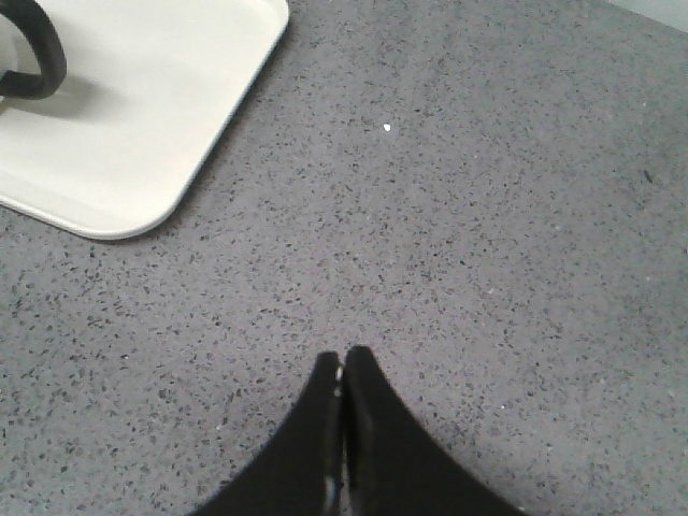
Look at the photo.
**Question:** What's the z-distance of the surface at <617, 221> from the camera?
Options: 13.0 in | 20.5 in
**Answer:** 13.0 in

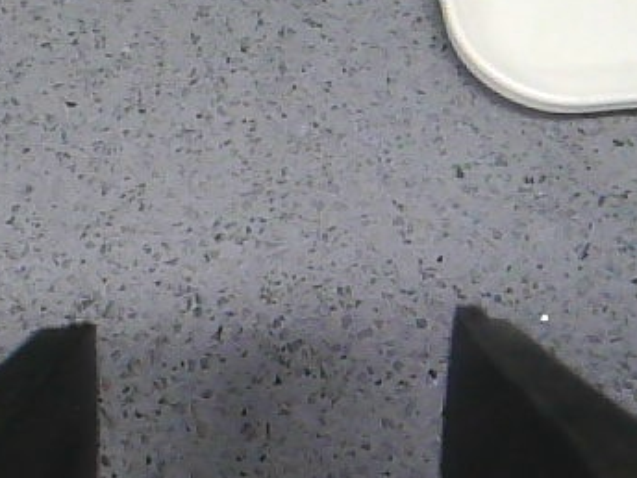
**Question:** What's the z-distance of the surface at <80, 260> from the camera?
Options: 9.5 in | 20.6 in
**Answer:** 9.5 in

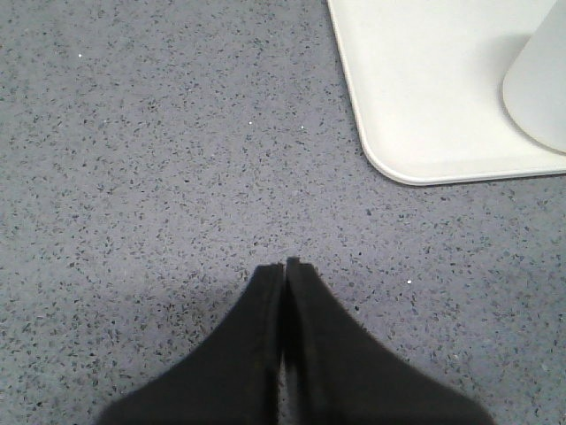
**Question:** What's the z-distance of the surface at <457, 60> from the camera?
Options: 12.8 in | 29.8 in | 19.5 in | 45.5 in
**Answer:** 12.8 in

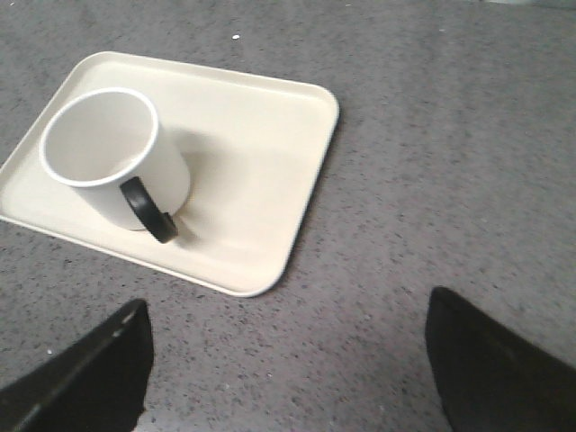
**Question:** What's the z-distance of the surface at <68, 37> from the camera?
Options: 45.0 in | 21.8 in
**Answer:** 21.8 in

